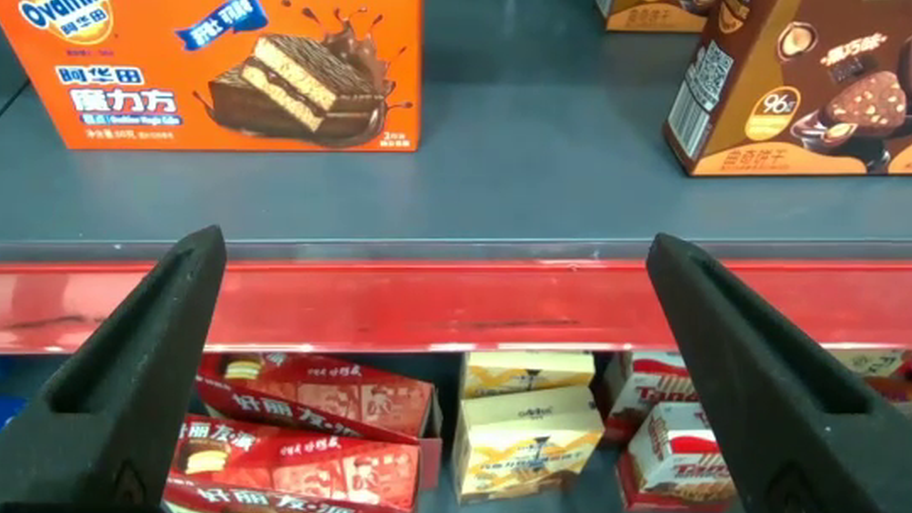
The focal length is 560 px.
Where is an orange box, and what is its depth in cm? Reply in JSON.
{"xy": [192, 53], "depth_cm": 26.4}
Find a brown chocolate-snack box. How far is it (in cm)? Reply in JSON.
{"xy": [813, 97], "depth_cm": 23.4}
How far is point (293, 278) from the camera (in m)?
0.24
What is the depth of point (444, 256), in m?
0.24
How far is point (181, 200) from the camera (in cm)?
27.1
